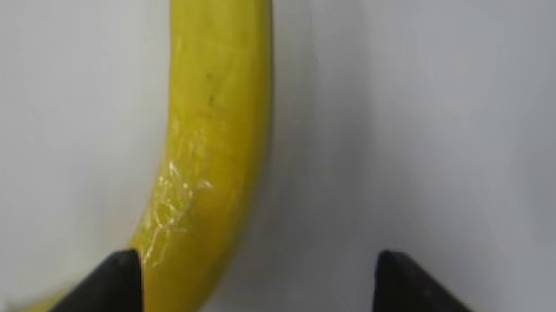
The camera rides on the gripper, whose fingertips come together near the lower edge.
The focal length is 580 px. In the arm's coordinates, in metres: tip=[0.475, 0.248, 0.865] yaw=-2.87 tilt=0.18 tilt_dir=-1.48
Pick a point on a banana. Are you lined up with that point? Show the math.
Banana: at (194, 217)
Where the gripper would land: (245, 198)
Gap right in the picture ≈ -0.016 m
Gap up in the picture ≈ -0.007 m
Picture right, in the arm's axes = (cos(yaw), sin(yaw)) = (cos(-2.87), sin(-2.87)) = (-0.963, -0.268)
Picture up, in the arm's axes = (-sin(yaw), cos(yaw)) = (0.268, -0.963)
Move = gap right × picture right + gap up × picture up = -0.016 × (-0.963, -0.268) + (-0.007) × (0.268, -0.963) = (0.014, 0.011) m
Goal = tip + move = (0.475, 0.248) + (0.014, 0.011) = (0.489, 0.259) m
Distance to move = √(0.014² + 0.011²) = 0.018 m
Lined up (within 0.02 m)? 0.018 < 0.02, so yes
